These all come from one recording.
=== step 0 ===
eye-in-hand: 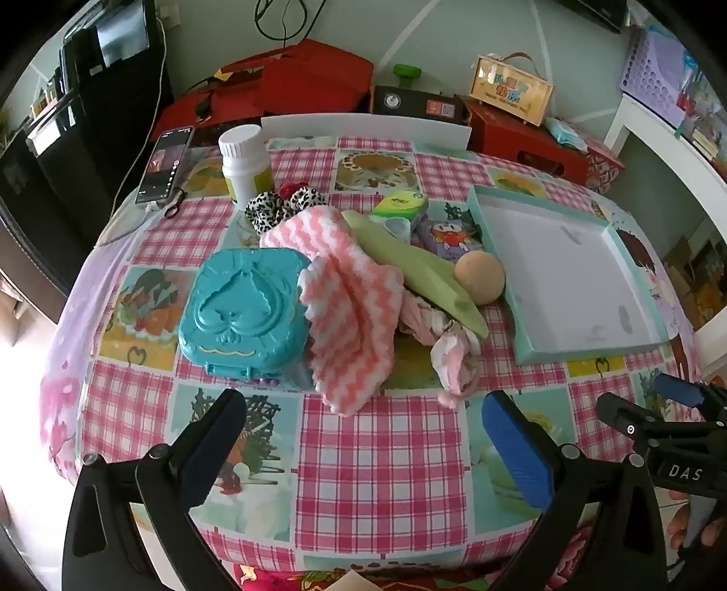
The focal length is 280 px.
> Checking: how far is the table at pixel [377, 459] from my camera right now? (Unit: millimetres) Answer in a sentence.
The table at pixel [377, 459] sits about 183 millimeters away.
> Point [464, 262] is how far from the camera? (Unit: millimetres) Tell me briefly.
230 millimeters or so.
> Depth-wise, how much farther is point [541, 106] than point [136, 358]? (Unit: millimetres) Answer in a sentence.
It's 216 millimeters farther away.
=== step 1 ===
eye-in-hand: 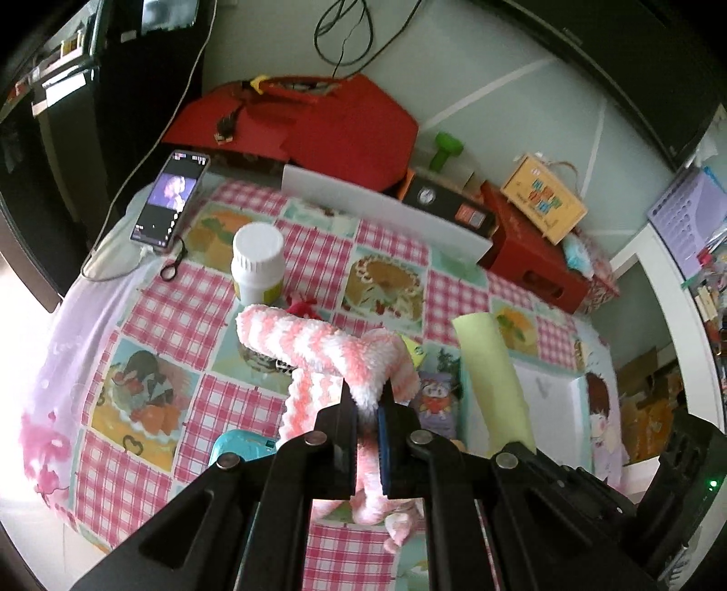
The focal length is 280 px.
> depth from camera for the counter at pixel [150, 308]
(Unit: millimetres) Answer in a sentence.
The counter at pixel [150, 308] sits about 267 millimeters away.
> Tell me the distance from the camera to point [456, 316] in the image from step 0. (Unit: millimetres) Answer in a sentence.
The depth is 200 millimeters.
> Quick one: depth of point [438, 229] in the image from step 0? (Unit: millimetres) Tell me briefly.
About 277 millimeters from the camera.
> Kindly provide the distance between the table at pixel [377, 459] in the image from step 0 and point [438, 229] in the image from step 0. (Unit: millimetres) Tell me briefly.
Looks like 226 millimeters.
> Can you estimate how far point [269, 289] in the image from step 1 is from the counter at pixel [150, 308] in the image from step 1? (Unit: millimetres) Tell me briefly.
Looks like 161 millimeters.
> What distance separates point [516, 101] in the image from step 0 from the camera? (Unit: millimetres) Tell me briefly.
Somewhere near 456 millimeters.
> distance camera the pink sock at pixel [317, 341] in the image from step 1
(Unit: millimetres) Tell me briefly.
Depth: 109 millimeters.
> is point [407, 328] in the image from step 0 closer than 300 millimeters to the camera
yes
